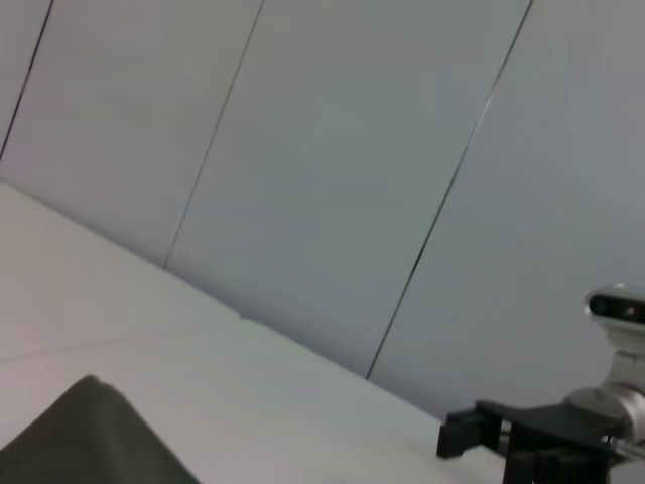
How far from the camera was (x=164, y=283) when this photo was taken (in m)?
0.921

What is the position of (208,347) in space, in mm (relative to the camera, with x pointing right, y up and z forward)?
(-130, -123, 743)

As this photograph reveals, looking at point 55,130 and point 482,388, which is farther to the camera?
point 55,130

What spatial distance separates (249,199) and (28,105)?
450mm

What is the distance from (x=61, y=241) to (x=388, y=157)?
1.624 ft

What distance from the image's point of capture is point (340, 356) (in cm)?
90.6

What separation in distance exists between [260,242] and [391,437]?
37.6 cm

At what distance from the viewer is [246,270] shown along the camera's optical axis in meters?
0.957

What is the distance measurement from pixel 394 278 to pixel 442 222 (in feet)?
0.346

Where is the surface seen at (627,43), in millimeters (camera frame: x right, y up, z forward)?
(399, 258, 792)

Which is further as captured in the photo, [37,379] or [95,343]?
[95,343]

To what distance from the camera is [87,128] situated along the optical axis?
1.046m

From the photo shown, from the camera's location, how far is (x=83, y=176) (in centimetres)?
105.0

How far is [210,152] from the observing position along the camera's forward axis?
977 mm

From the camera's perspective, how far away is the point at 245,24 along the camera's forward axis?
95.6 centimetres

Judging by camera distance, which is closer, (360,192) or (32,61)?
(360,192)

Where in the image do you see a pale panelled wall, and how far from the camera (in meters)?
(353, 151), 0.903 meters

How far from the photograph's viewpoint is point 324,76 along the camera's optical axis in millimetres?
917
